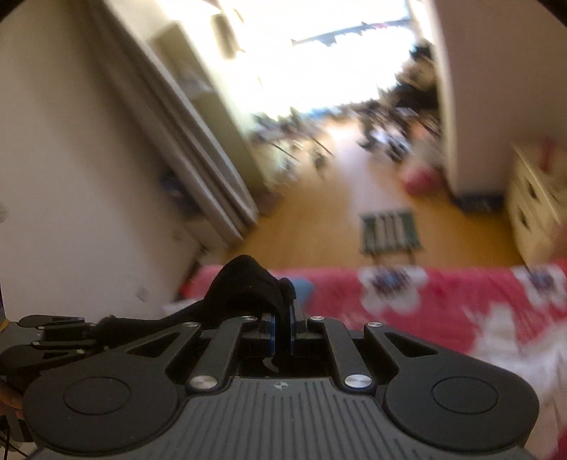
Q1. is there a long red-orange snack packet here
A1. nope

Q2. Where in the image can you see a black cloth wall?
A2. no black cloth wall visible

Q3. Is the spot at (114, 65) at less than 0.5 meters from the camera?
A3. nope

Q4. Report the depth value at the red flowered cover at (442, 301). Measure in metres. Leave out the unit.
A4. 0.71

